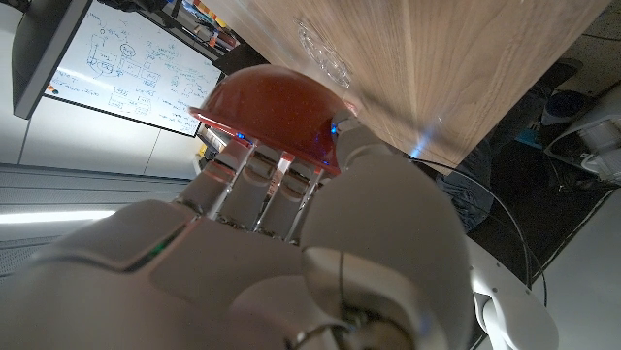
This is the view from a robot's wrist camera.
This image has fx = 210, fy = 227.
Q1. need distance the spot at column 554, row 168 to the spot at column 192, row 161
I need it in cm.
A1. around 343.5 centimeters

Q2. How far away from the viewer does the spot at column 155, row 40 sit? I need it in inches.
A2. around 68.1 inches

